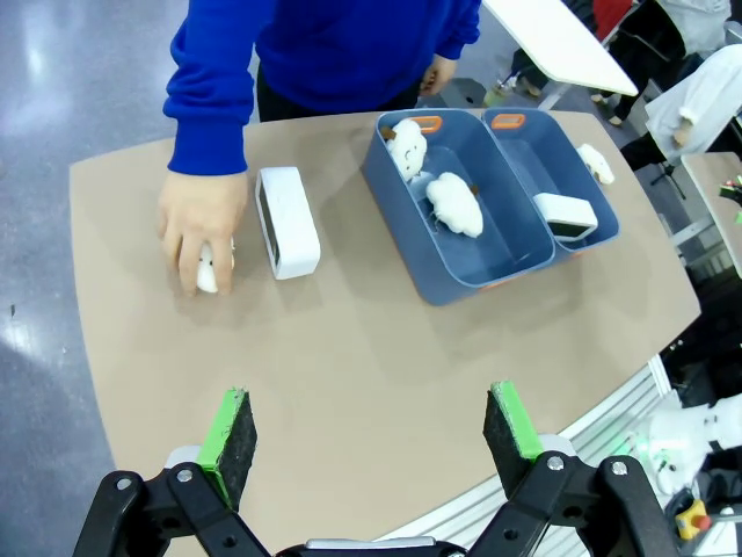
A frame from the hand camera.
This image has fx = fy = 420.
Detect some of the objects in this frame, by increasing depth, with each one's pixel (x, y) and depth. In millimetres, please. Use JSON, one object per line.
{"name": "white rectangular box", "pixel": [291, 237], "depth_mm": 467}
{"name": "blue plastic bin", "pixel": [444, 267], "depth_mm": 494}
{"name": "white rectangular box", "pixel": [569, 218], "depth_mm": 623}
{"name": "blue plastic bin", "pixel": [538, 150], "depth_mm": 767}
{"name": "white table", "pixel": [560, 45], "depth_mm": 1128}
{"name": "white table", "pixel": [707, 172], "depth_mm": 1434}

